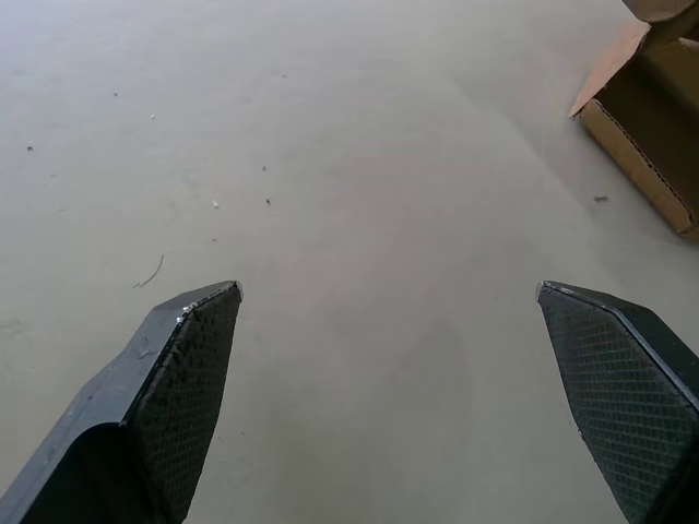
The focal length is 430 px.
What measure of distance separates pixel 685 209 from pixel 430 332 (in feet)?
0.368

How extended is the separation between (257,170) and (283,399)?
0.079m

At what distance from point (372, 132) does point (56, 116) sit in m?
0.110

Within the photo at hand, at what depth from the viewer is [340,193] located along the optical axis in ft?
0.484

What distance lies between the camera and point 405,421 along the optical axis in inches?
4.34

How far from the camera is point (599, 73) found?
183 mm

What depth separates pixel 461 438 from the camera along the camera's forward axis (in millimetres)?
110

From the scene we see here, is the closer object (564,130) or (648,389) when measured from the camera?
(648,389)

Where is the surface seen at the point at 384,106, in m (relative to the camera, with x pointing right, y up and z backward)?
(0.014, 0.062, -0.171)

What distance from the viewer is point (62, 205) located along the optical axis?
12.9 centimetres

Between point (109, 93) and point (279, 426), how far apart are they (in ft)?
0.431

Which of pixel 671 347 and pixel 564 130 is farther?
pixel 564 130

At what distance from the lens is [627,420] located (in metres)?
0.068

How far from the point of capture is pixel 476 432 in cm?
11.0

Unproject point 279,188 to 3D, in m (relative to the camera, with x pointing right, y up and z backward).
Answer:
(-0.023, 0.024, -0.145)

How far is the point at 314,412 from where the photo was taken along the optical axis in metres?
0.104

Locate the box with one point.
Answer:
[646,120]

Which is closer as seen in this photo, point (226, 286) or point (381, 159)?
point (226, 286)
